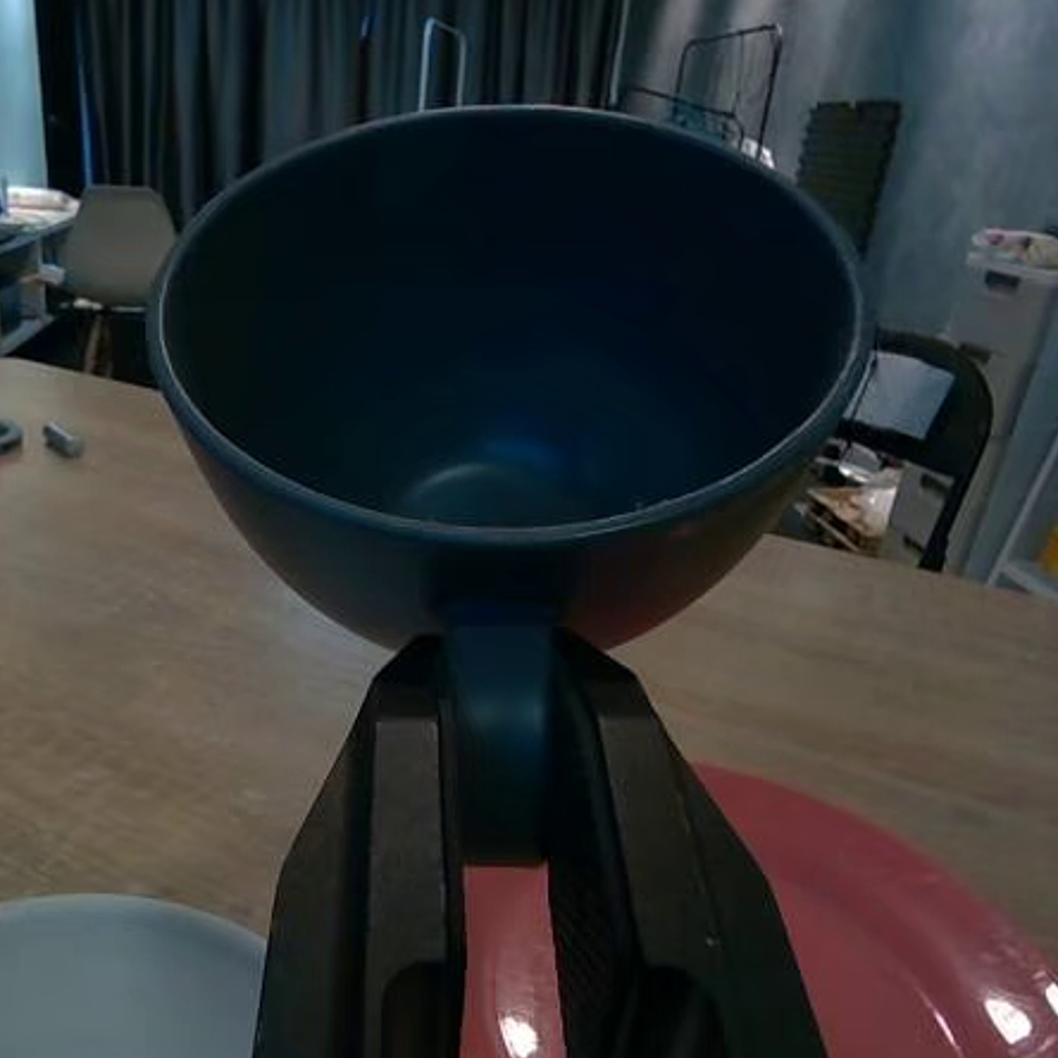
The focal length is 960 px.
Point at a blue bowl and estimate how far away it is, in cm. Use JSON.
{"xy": [501, 361], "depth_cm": 17.3}
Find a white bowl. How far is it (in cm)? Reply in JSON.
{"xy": [60, 1009], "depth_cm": 24.3}
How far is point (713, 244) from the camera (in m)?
0.14
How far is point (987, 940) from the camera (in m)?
0.29
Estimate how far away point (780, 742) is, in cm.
41.4
